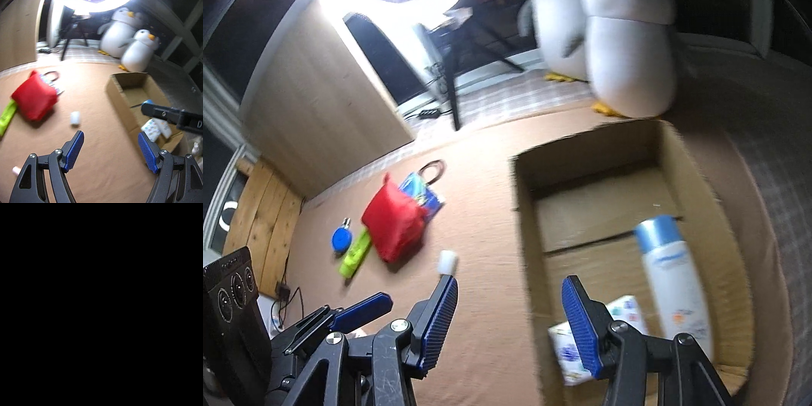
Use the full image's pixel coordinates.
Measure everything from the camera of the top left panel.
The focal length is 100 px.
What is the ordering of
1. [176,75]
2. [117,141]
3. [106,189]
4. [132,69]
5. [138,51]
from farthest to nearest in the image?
[176,75] > [132,69] > [138,51] > [117,141] > [106,189]

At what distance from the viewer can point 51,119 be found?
0.207 meters

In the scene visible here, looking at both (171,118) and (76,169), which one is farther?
(76,169)

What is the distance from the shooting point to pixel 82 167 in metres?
0.167

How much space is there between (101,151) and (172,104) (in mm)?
406

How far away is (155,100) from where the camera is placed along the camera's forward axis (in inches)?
12.13

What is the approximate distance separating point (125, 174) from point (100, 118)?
157 millimetres

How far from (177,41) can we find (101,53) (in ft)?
2.295

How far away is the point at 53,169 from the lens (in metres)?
0.050

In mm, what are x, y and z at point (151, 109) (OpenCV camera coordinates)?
(67, 10, 116)

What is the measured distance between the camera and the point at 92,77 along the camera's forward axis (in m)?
0.318

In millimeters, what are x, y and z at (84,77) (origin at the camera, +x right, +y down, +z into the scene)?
(-58, -80, 309)

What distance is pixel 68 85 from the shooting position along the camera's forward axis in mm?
274

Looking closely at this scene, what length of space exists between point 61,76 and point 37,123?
167mm

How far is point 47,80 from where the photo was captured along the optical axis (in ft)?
0.860

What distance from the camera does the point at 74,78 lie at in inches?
11.61

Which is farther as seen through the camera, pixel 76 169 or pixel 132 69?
pixel 132 69
